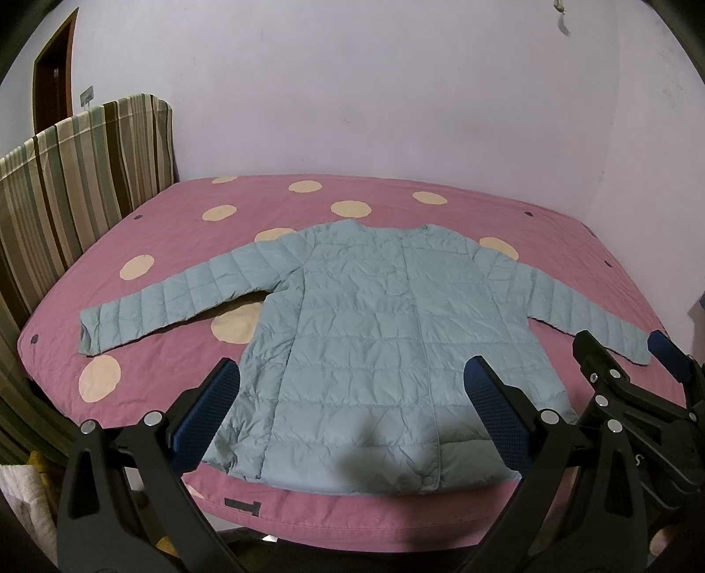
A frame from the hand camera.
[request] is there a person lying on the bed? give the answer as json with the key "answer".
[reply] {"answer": "no"}
[request] Say whether the spot at pixel 402,287 is located less than 0.72 m from the camera that shot this. Yes or no?
[reply] yes
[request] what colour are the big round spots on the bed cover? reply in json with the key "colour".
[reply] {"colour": "cream"}
[request] Of the spot at pixel 142,329 and the spot at pixel 323,461, is the latter farther from the camera? Yes or no?
[reply] no
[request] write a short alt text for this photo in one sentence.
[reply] a quilted long-sleeved garment lies spread out on a bed with a spotted cover, with black robot grippers in the foreground.
[request] Which is nearer to the camera, would you say: the spot at pixel 168,157 or the spot at pixel 513,288?
[reply] spot at pixel 513,288
[request] Of the spot at pixel 414,98 and the jacket located at 387,353, which is a longer way from the camera?
[reply] spot at pixel 414,98
